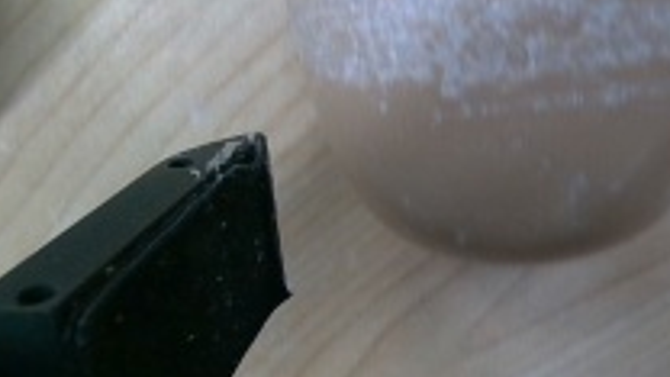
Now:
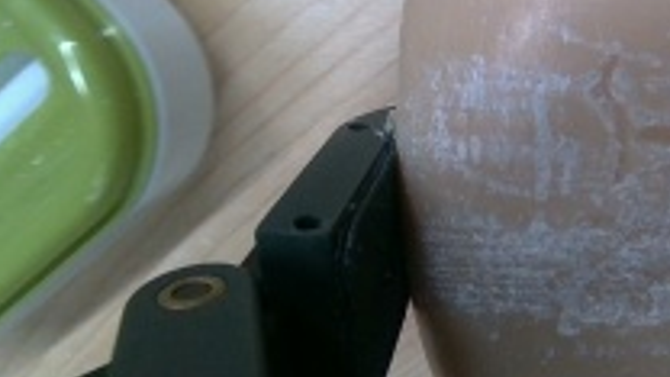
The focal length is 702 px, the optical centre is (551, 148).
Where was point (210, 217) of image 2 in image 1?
[3, 115]
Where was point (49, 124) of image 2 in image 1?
out of view
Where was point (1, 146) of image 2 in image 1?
out of view
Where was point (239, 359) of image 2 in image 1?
on the gripper
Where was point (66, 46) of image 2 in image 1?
out of view
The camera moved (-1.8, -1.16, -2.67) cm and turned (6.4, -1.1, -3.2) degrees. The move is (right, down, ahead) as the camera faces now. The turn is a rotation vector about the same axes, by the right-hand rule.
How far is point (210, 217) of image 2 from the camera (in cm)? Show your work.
Same point in image 1: (3, 115)
Lens distortion: too large to triangulate
Depth by eye ~ 14.2 cm
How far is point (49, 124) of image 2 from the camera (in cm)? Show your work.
Same point in image 1: out of view, so can't triangulate
Depth by eye ~ 12.5 cm
